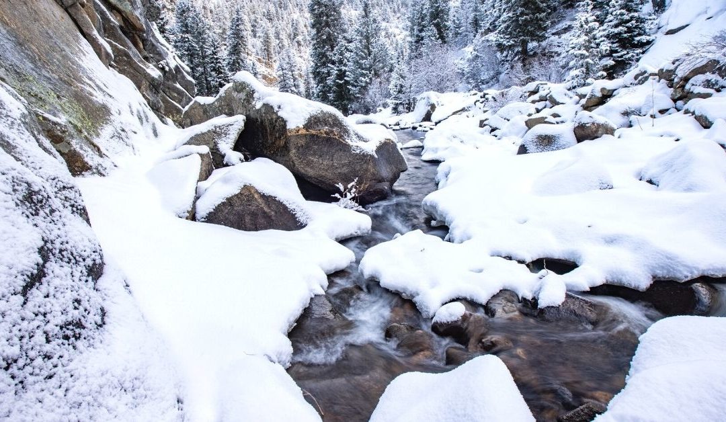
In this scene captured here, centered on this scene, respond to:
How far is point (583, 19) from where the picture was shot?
57.3ft

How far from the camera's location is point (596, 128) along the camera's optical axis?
9008mm

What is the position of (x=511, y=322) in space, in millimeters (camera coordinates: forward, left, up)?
(3781, -1726, -1295)

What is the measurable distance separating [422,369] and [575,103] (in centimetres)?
1322

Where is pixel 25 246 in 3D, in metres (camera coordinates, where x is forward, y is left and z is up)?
(1.82, 1.89, -0.20)

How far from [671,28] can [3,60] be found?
91.4 ft

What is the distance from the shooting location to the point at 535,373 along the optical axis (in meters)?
3.08

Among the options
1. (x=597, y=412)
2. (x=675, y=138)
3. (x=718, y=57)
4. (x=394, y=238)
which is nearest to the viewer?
(x=597, y=412)

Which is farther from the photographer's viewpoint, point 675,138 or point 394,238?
point 675,138

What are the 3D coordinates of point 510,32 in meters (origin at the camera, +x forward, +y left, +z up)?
(26.91, -12.22, 14.78)

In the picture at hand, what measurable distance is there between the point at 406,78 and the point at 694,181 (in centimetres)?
3383

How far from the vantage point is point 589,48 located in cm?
1708

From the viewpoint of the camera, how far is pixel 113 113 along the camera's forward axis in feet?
22.0

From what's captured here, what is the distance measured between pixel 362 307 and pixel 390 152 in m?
5.17

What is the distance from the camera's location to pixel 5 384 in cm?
146

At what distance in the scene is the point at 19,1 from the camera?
217 inches

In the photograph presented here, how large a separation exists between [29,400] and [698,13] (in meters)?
28.7

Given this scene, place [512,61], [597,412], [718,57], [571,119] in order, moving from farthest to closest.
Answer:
[512,61] → [571,119] → [718,57] → [597,412]

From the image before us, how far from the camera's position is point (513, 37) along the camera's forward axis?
88.2 feet

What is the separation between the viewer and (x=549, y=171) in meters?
7.31

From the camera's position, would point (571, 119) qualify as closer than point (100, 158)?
No

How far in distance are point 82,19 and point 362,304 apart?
9802 millimetres

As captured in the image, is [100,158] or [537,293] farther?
[100,158]
